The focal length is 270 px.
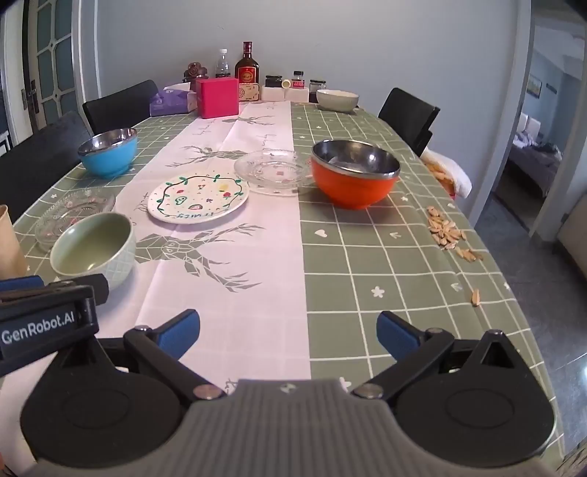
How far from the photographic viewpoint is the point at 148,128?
0.617 meters

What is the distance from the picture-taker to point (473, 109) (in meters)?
1.025

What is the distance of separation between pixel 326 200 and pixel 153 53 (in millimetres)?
1115

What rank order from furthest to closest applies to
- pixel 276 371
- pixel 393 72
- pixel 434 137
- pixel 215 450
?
pixel 434 137
pixel 393 72
pixel 276 371
pixel 215 450

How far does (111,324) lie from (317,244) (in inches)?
9.23

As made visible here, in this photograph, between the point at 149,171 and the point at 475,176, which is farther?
the point at 475,176

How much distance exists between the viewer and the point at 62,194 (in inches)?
13.52

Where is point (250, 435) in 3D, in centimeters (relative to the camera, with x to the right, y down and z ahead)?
(-0.7, 3.5, 4.2)

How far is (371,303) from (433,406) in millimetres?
218

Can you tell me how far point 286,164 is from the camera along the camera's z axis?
0.481m

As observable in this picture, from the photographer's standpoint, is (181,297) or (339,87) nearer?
(181,297)

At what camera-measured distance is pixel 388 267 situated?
303 millimetres

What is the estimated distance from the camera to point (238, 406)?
0.050m

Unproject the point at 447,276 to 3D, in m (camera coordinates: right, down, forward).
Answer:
(0.198, 0.037, 0.302)

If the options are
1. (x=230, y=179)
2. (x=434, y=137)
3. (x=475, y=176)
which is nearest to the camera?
(x=230, y=179)

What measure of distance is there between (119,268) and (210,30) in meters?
1.119

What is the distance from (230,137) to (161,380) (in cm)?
60.0

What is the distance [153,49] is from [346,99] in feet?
2.845

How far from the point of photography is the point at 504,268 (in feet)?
5.133

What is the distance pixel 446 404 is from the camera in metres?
0.046

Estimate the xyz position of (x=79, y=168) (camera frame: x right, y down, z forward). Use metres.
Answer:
(-0.418, -0.157, 0.416)

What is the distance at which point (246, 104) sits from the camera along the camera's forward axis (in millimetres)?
891

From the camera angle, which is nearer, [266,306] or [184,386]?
[184,386]
